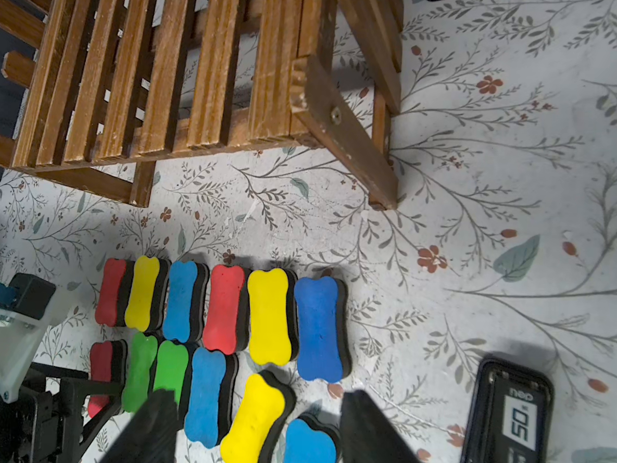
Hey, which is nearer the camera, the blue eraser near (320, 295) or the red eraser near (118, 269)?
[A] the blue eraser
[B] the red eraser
A

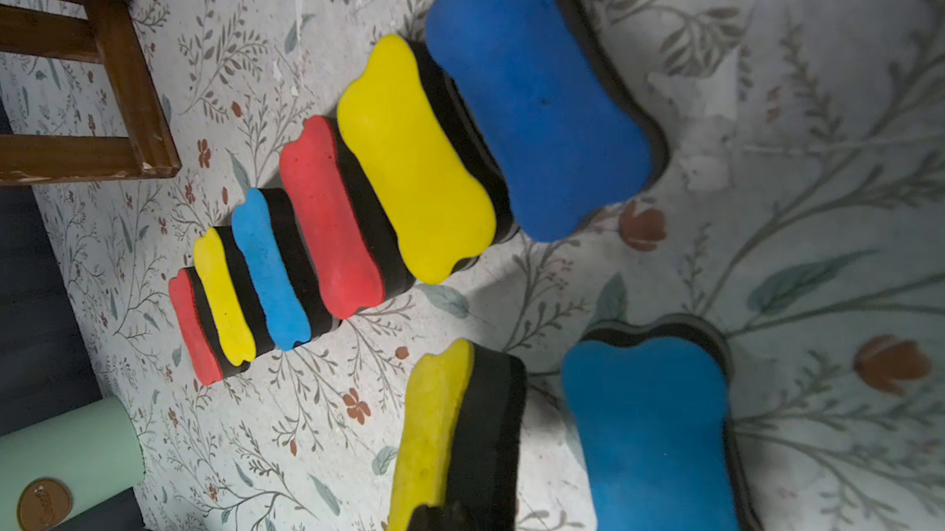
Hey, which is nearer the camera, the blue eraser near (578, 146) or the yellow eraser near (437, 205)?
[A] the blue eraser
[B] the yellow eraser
A

